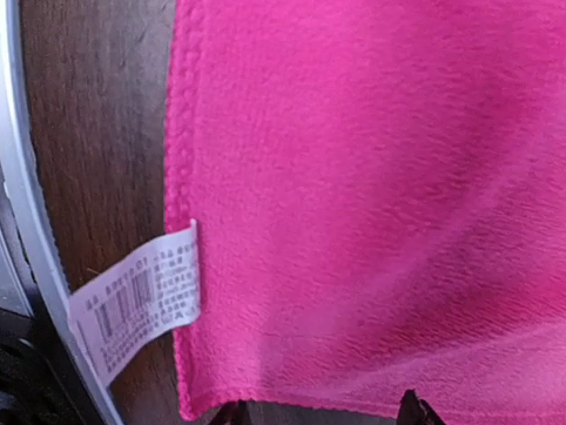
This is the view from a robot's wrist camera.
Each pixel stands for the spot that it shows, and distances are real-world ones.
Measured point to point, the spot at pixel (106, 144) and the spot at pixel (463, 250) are 0.08 meters apart.
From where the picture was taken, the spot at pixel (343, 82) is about 0.07 meters away.
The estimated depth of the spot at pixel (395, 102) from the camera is 0.07 meters.
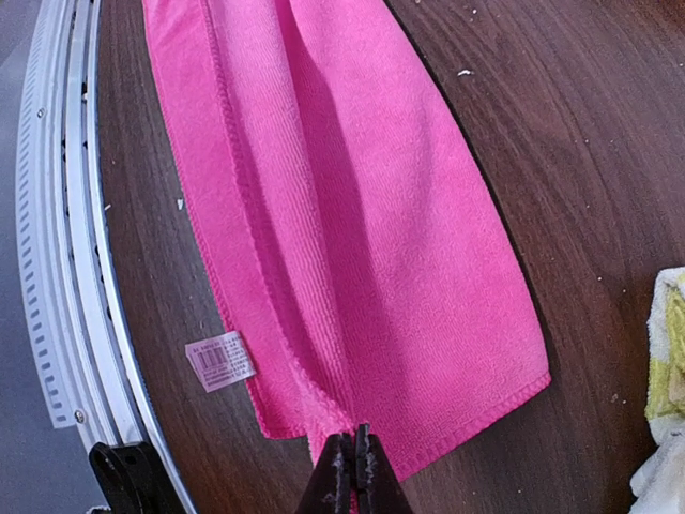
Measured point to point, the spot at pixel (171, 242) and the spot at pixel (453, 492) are 0.21 meters apart.
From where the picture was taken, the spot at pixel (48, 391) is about 0.21 meters away.
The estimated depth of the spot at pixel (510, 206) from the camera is 0.16 meters.
